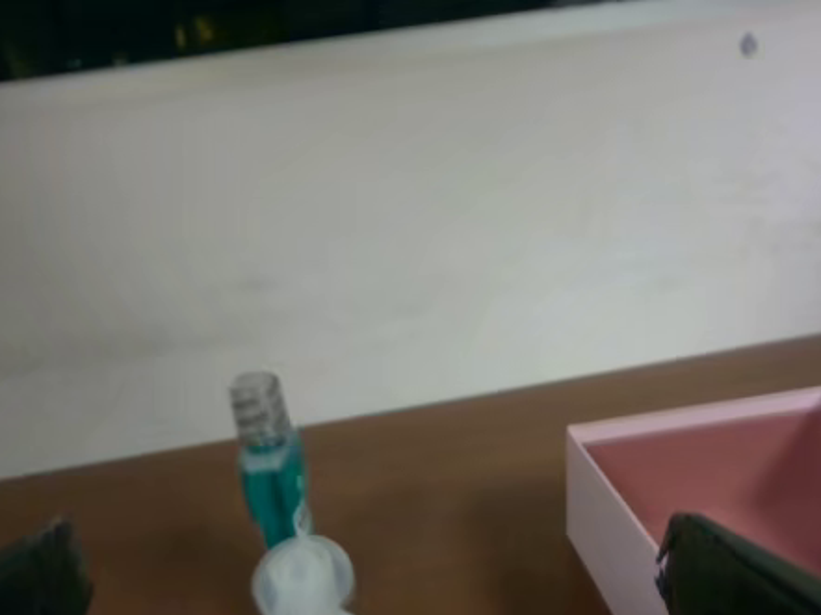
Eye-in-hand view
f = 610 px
What is the forward (approach-axis) distance from the jaw tips to the green mouthwash bottle at (270, 454)?
=> About 22.0 centimetres.
State whether the green mouthwash bottle at (270, 454) appears left or right of the gripper.
=> Left.
